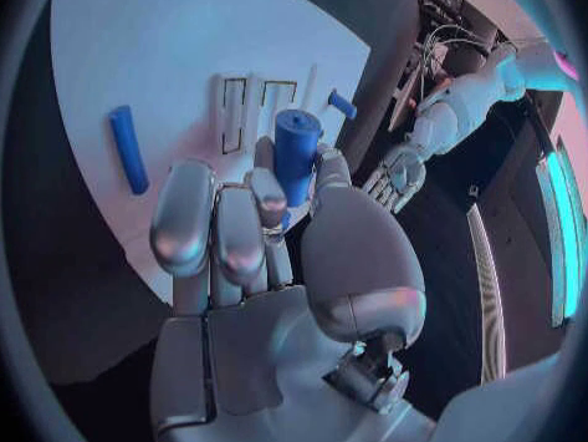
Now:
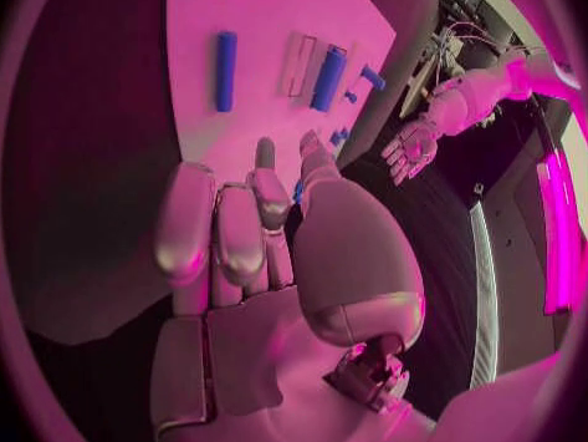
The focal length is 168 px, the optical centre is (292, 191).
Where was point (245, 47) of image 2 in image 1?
[149, 117]
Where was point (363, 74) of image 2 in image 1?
[330, 103]
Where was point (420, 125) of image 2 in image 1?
[406, 148]
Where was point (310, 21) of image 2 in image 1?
[235, 58]
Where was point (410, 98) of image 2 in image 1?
[398, 110]
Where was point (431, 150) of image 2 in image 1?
[420, 174]
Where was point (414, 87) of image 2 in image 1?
[402, 99]
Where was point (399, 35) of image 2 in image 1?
[375, 49]
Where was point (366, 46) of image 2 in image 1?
[330, 70]
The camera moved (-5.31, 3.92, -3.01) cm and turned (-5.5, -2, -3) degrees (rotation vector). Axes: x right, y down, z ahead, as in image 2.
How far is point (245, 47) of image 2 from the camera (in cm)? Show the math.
Same point in image 1: (149, 117)
Lens distortion: too large to triangulate
Depth: about 11.3 cm
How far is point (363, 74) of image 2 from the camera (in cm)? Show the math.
Same point in image 1: (330, 103)
Lens distortion: too large to triangulate
Depth: about 24.5 cm
